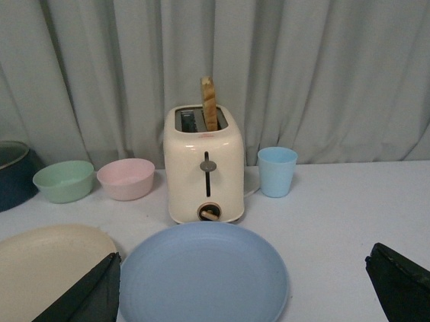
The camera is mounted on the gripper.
The lateral shift required before the jaws line up with the blue plate at (204,285) is 1.3 cm left.
The beige plate at (24,280) lies roughly 44.6 cm from the fingertips.
To be aimed dead at the blue plate at (204,285), I should move in my camera view down.
For the fingertips to be even with the blue plate at (204,285), the arm must advance 21.8 cm.
